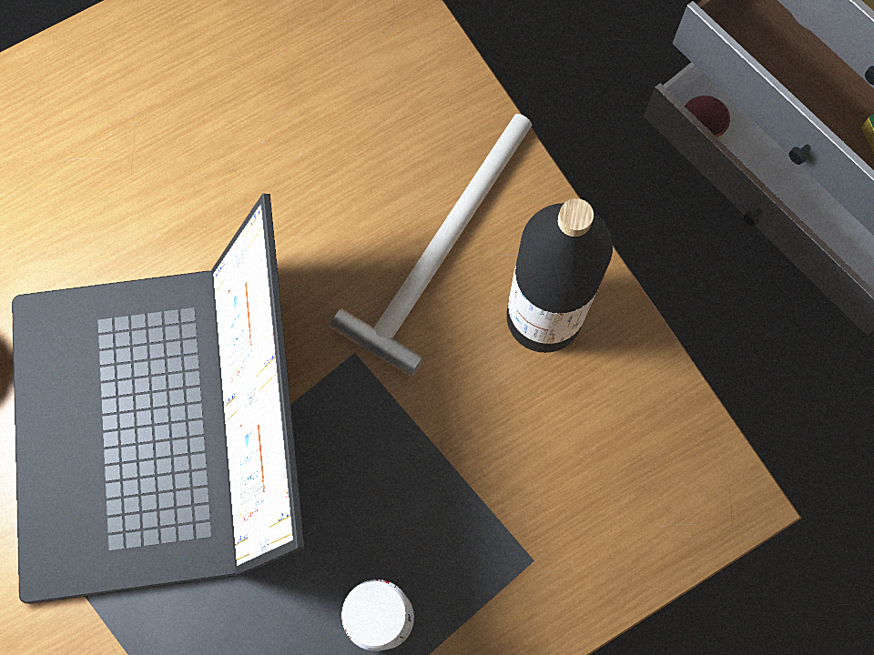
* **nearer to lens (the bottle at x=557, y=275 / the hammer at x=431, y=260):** The bottle
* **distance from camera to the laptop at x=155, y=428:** 1.20 m
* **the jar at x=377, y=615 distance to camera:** 1.01 m
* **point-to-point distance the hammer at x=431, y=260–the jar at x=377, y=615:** 0.42 m
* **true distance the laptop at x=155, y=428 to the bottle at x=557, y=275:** 0.50 m
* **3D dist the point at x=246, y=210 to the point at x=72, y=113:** 0.26 m
